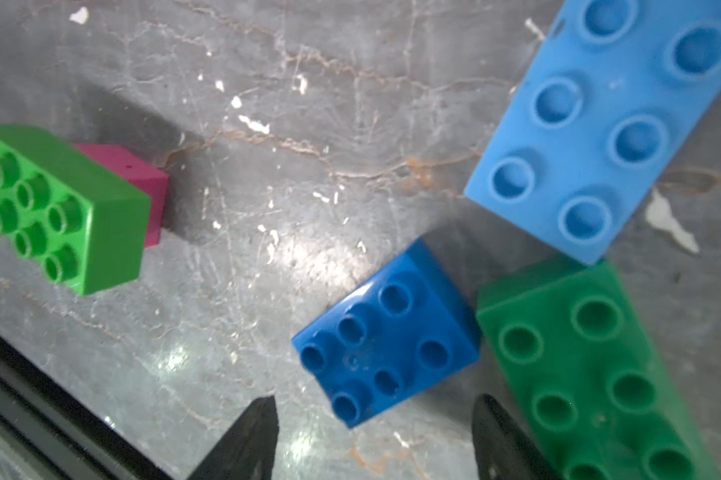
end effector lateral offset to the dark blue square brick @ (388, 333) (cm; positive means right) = +0.4
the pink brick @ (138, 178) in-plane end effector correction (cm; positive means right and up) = (-9.0, +4.5)
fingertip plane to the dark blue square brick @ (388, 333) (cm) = 0.8
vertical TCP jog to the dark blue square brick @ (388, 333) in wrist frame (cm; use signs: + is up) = +2.1
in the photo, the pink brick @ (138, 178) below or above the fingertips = above
